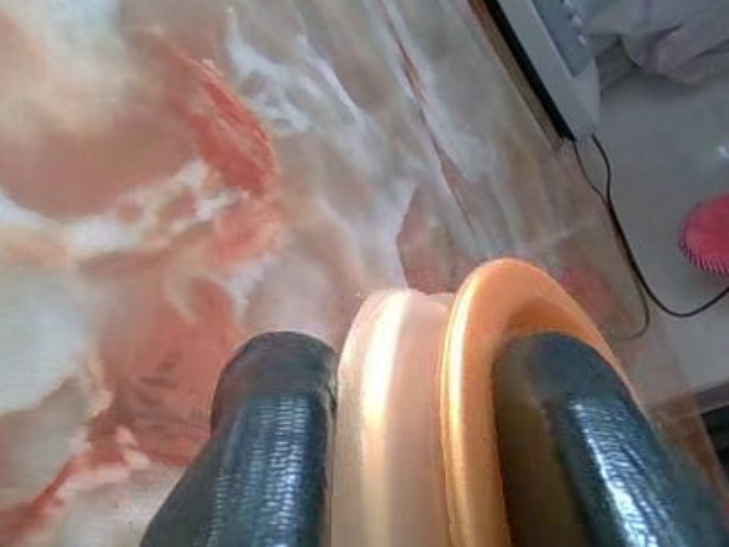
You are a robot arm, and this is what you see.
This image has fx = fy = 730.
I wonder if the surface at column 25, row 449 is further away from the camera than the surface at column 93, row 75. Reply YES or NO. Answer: NO
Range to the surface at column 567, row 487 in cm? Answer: 6.5 centimetres
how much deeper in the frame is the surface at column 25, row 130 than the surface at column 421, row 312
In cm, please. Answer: 2.7 centimetres
